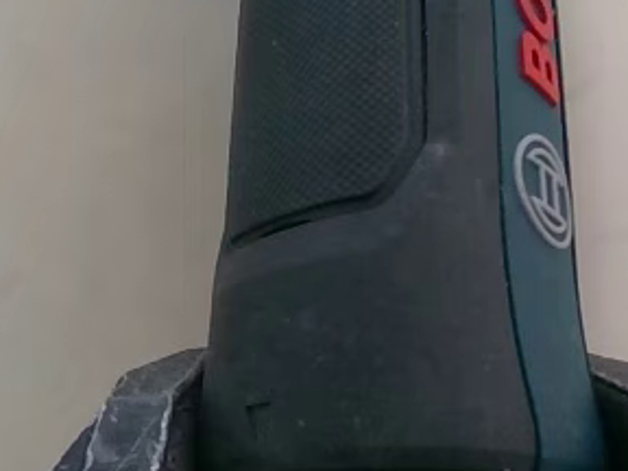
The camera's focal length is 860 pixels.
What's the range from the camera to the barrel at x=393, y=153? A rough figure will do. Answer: Approximately 79mm.
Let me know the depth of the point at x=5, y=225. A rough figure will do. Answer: Approximately 113mm.
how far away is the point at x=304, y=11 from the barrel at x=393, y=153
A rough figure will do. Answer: Approximately 20mm.
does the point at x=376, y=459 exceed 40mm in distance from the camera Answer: Yes.
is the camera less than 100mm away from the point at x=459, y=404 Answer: Yes.
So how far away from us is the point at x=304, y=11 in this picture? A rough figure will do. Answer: Approximately 90mm.
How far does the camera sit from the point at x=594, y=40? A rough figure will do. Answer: Approximately 116mm.
